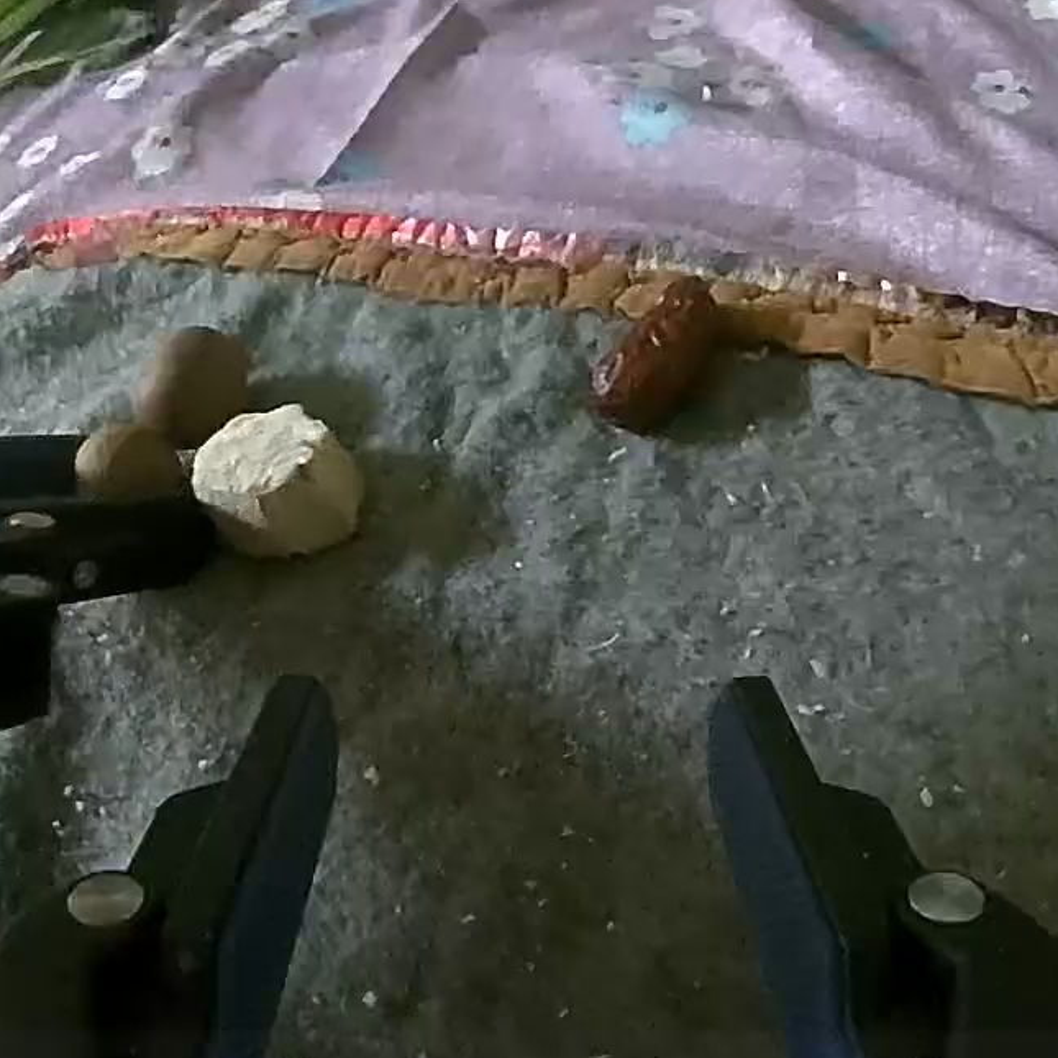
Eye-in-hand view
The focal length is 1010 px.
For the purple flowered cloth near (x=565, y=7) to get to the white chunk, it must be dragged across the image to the left.
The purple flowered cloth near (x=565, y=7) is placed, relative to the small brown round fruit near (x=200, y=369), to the right in this shot.
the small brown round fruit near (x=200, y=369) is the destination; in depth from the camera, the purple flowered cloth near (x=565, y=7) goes closer
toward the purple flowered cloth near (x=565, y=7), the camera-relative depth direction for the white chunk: farther
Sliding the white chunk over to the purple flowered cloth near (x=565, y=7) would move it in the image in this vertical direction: up.
